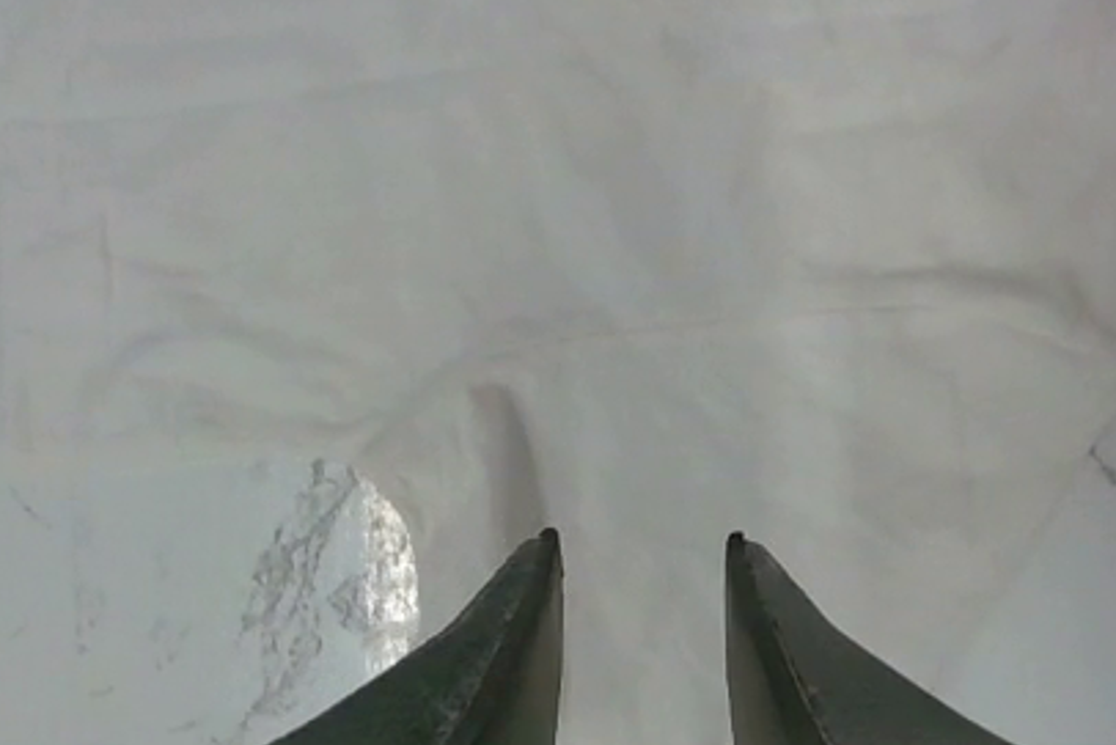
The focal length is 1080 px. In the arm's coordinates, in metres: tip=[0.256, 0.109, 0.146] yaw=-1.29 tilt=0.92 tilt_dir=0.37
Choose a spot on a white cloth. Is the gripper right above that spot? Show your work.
White cloth: at (193, 144)
Where the gripper would land: (705, 517)
Offset right in the picture ≈ -0.139 m
Offset up in the picture ≈ 0.104 m
Picture right, in the arm's axes = (cos(yaw), sin(yaw)) = (cos(-1.29), sin(-1.29)) = (0.277, -0.961)
Picture up, in the arm's axes = (-sin(yaw), cos(yaw)) = (0.961, 0.277)
Move = offset right × picture right + offset up × picture up = -0.139 × (0.277, -0.961) + 0.104 × (0.961, 0.277) = (0.061, 0.162) m
Target = tip + move = (0.256, 0.109) + (0.061, 0.162) = (0.317, 0.271) m
Length of the move = √(0.061² + 0.162²) = 0.173 m
Lined up (within 0.02 m)? 0.173 ≥ 0.02, so no
